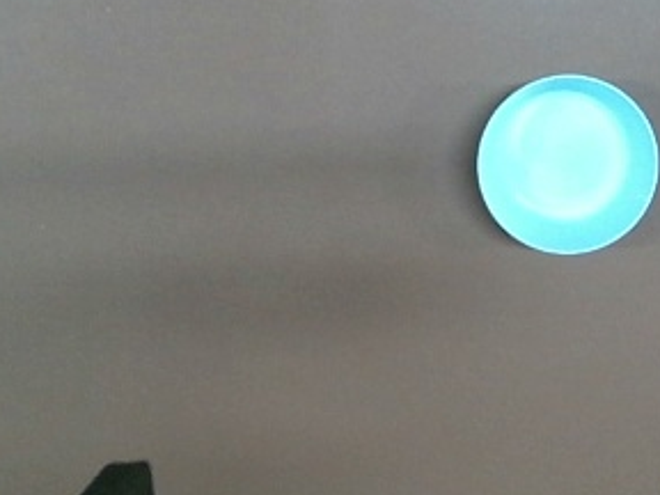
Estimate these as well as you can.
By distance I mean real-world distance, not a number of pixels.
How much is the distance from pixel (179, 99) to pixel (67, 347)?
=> approximately 8.2 in
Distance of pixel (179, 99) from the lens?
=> approximately 25.6 in
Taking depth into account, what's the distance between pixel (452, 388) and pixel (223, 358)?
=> approximately 6.7 in
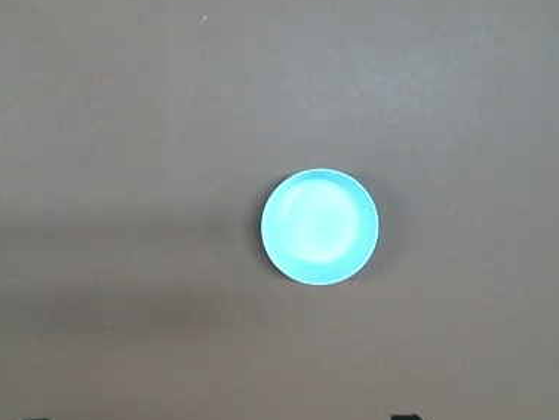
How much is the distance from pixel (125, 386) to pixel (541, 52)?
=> approximately 23.1 in
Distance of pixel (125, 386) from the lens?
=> approximately 25.7 in
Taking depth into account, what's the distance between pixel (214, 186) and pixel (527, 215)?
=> approximately 13.5 in
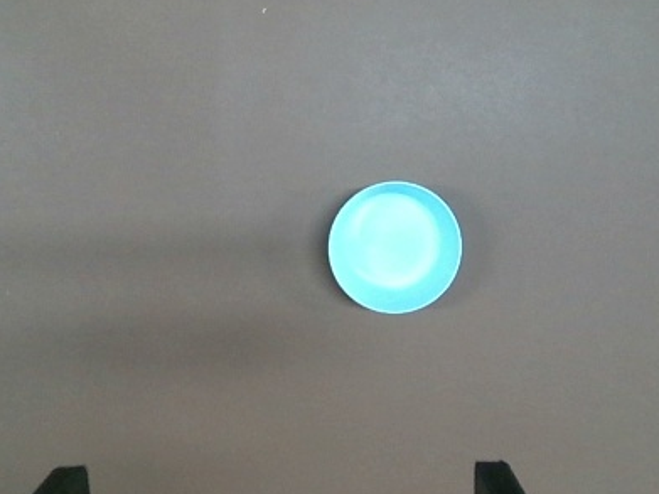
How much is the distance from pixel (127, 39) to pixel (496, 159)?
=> approximately 14.4 in
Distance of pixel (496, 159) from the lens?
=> approximately 24.3 in
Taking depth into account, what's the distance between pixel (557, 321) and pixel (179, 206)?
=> approximately 15.1 in
